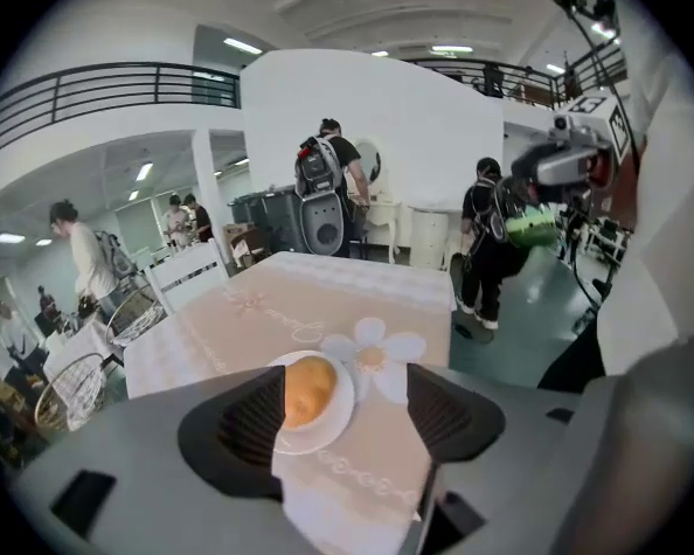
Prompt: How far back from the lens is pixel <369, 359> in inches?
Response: 10.4

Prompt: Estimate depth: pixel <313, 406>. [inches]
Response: 6.5

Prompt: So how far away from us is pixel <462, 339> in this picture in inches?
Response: 44.3

